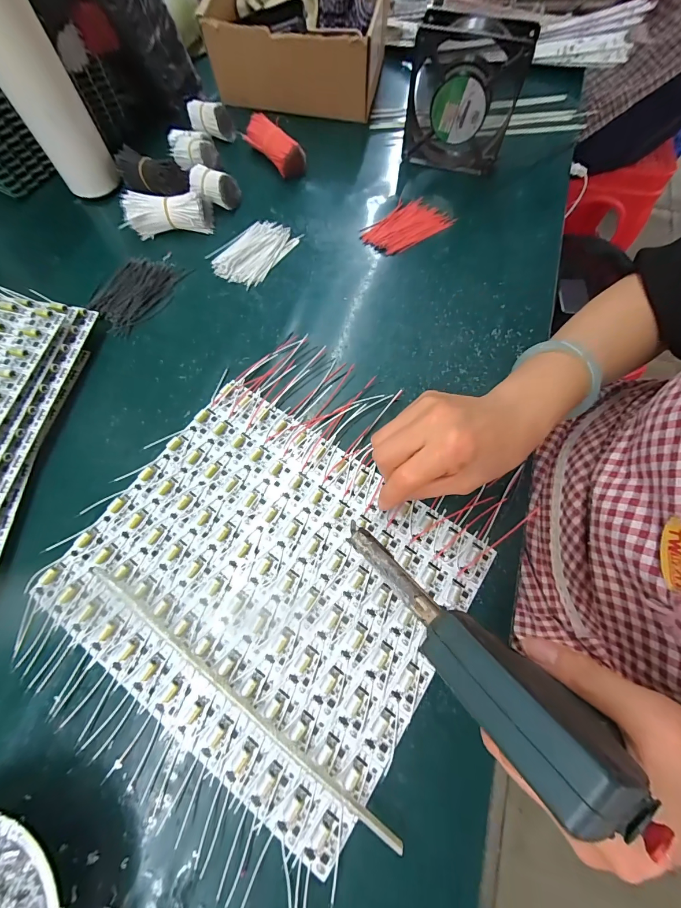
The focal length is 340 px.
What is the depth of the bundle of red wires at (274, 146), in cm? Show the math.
Endpoints: (249, 120), (304, 173)
Real span ~ 9.9 cm
Span in the image = sqrt((304 - 249)**2 + (173 - 120)**2) = 76 px
Depth = focal length * real span / span in the image = 340 * 9.9 / 76 = 44.3 cm
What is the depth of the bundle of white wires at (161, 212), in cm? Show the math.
Endpoints: (123, 215), (213, 215)
Real span ~ 10.6 cm
Span in the image = 213 - 123 = 90 px
Depth = focal length * real span / span in the image = 340 * 10.6 / 90 = 40.0 cm
